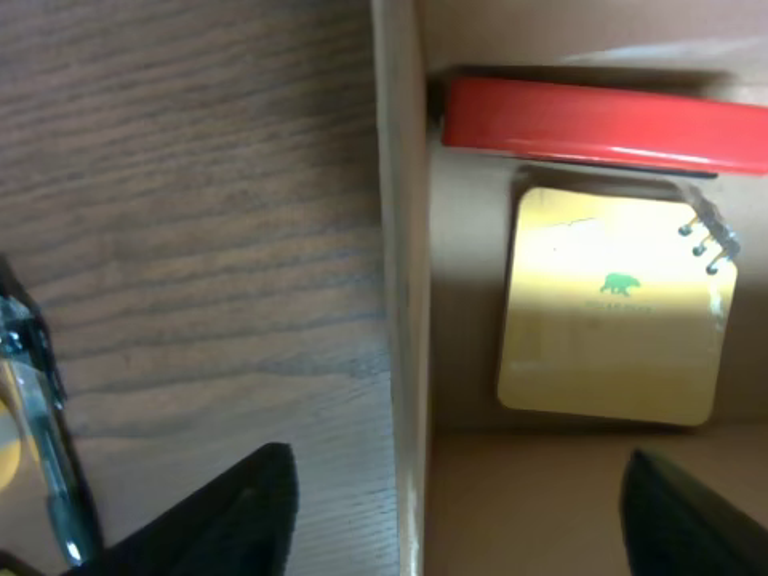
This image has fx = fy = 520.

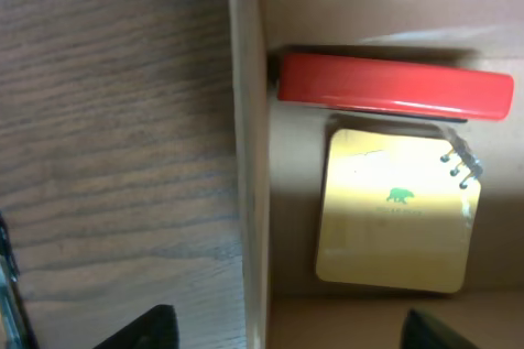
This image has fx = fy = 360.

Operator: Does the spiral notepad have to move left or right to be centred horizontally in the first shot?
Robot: Left.
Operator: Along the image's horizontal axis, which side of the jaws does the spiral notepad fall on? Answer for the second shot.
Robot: Right.
